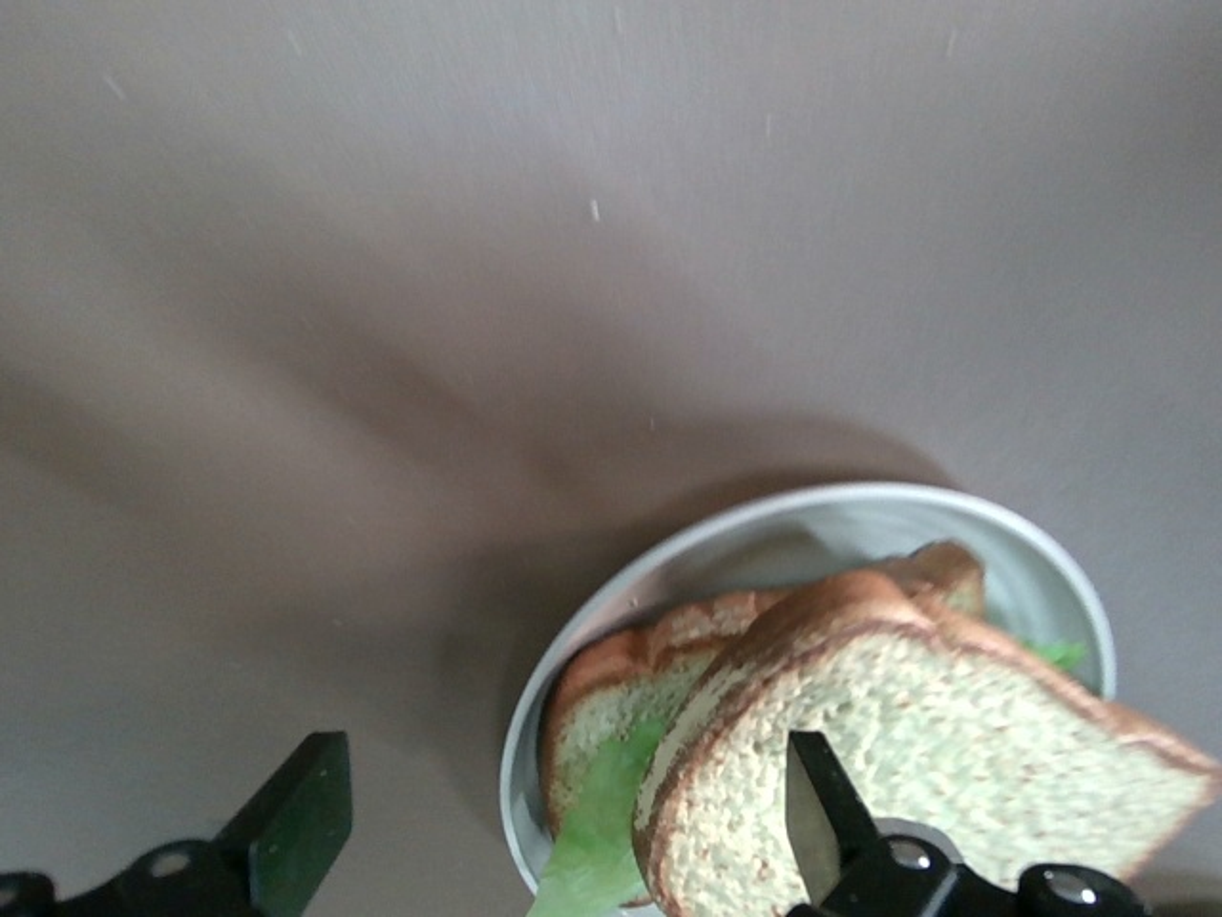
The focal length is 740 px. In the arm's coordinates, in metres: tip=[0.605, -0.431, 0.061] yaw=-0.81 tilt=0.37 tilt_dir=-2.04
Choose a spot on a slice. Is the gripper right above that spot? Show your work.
Slice: at (957, 730)
Spot straight below the gripper: (553, 576)
Error right in the picture ≈ 0.093 m
Error up in the picture ≈ -0.008 m
Picture right, in the arm's axes = (cos(yaw), sin(yaw)) = (cos(-0.81), sin(-0.81)) = (0.689, -0.724)
Picture up, in the arm's axes = (-sin(yaw), cos(yaw)) = (0.724, 0.689)
Move = error right × picture right + error up × picture up = 0.093 × (0.689, -0.724) + (-0.008) × (0.724, 0.689) = (0.058, -0.073) m
New position = tip + move = (0.605, -0.431) + (0.058, -0.073) = (0.663, -0.504) m
Length of the move = √(0.058² + (-0.073)²) = 0.093 m
Lined up (within 0.02 m)? 0.093 ≥ 0.02, so no
